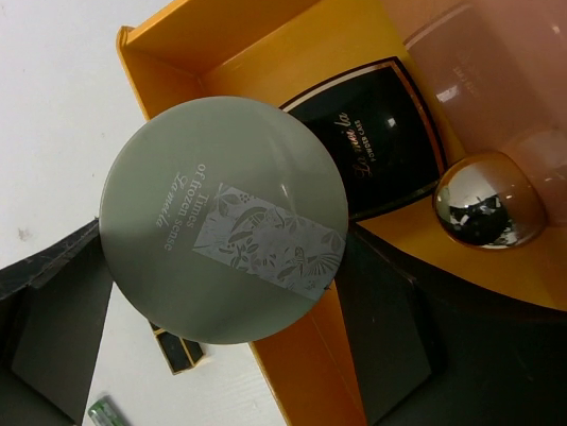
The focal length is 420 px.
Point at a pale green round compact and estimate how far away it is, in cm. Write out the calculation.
Pixel: (223, 208)
Edges: (103, 196), (344, 244)
Size in the image = √((344 - 103)² + (244 - 196)²) = 246 px
Physical size ≈ 7.1 cm
Depth = focal length · physical size / size in the image = 420 · 7.1 / 246 = 12.1 cm
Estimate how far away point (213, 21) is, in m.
0.193
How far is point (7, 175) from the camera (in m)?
0.426
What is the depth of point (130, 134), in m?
0.371
